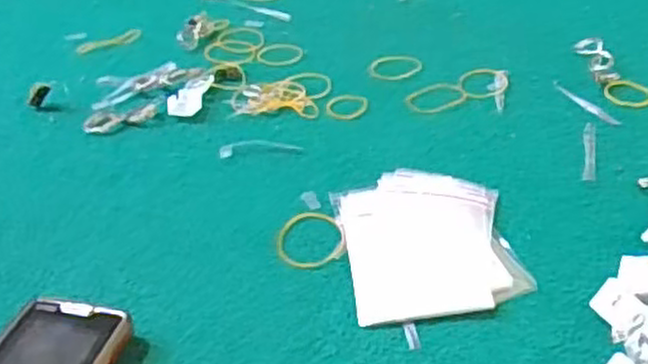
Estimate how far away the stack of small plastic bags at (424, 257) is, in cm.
45.3
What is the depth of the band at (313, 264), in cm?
45.6
